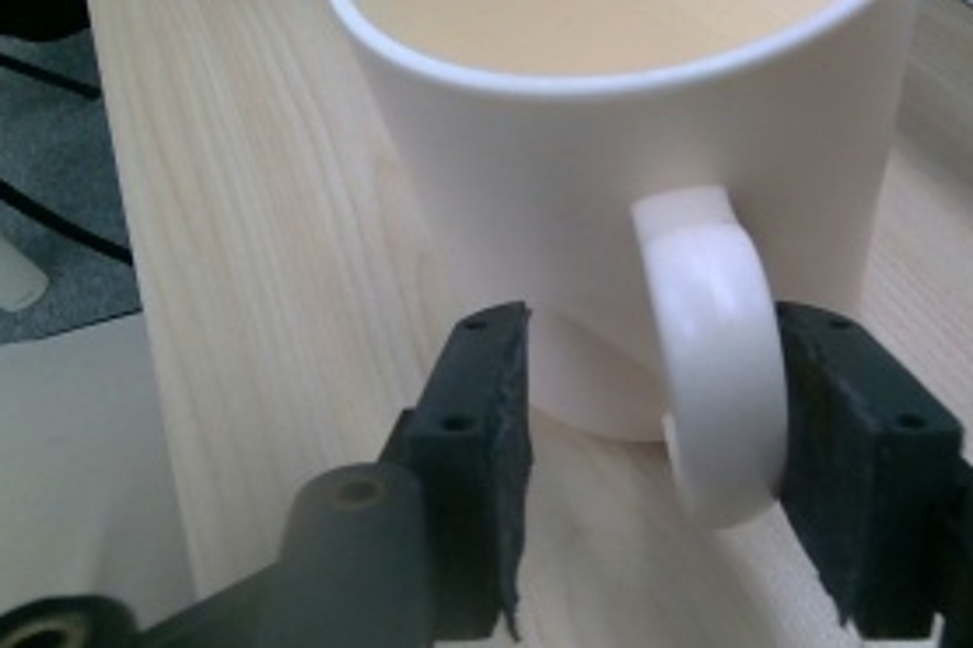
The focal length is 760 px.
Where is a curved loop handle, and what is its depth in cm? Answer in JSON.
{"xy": [726, 425], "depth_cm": 8.0}
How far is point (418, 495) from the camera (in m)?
0.069
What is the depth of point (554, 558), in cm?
14.2
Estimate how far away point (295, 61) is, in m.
0.246
